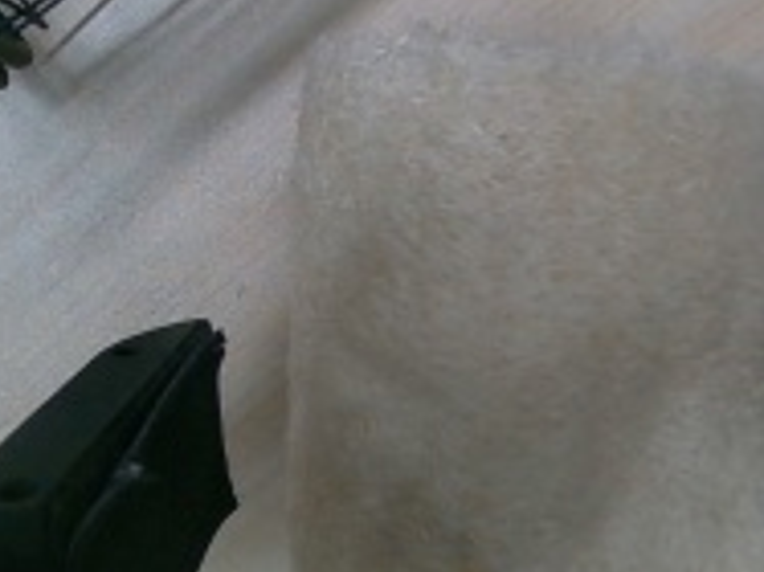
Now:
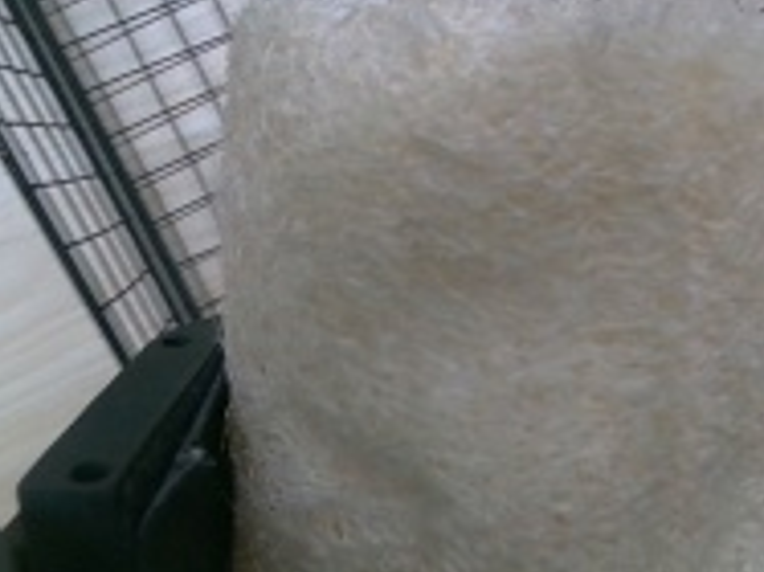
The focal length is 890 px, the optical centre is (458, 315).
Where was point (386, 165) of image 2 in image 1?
moved
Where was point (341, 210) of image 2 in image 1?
moved
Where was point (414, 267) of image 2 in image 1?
moved
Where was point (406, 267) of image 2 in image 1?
moved
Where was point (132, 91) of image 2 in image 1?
out of view
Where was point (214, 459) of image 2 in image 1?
on the gripper
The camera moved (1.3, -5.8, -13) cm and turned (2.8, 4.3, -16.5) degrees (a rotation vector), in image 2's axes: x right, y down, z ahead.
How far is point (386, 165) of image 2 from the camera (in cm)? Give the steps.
Same point in image 1: it moved, so can't triangulate
Depth ≈ 6.6 cm
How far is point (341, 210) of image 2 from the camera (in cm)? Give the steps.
Same point in image 1: it moved, so can't triangulate
Depth ≈ 6.8 cm
